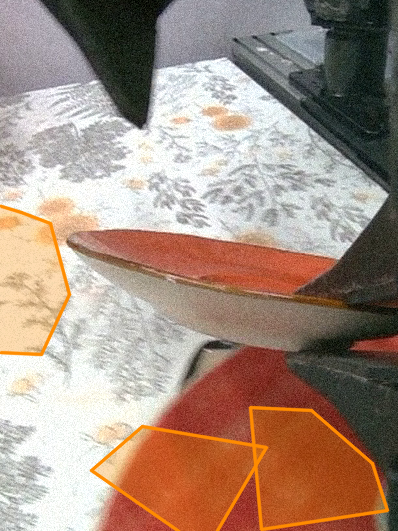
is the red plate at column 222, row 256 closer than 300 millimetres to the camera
Yep

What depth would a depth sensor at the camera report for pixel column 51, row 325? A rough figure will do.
It's roughly 304 millimetres from the lens.

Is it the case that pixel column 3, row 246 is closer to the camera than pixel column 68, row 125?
Yep

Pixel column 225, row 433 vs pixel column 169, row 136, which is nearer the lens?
Should be pixel column 225, row 433.

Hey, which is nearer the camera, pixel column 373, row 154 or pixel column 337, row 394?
Pixel column 337, row 394 is closest.

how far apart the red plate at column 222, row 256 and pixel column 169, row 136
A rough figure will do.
About 360 millimetres.

